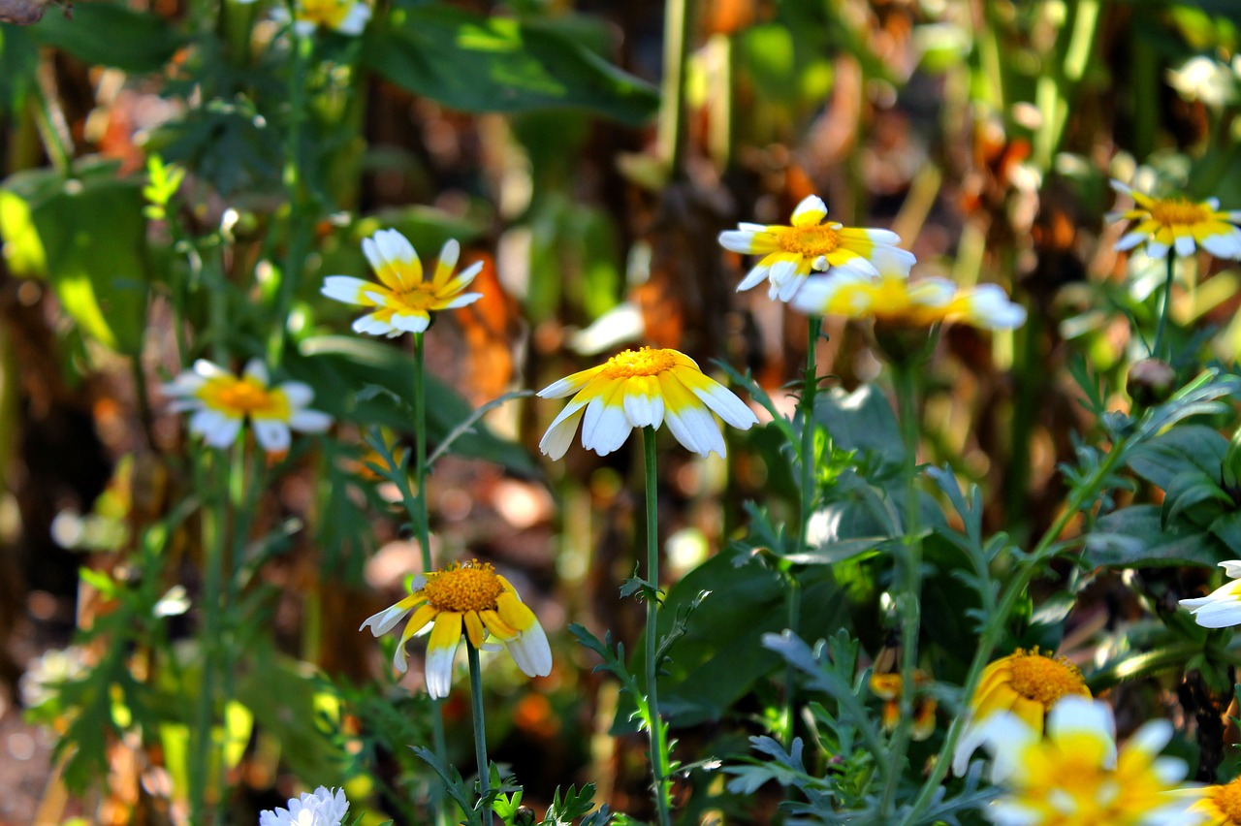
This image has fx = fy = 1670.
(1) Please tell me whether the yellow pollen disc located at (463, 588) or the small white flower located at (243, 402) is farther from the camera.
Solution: It's the small white flower.
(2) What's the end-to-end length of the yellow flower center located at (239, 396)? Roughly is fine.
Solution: around 22 millimetres
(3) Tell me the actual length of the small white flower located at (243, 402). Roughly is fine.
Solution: 47 millimetres or so.
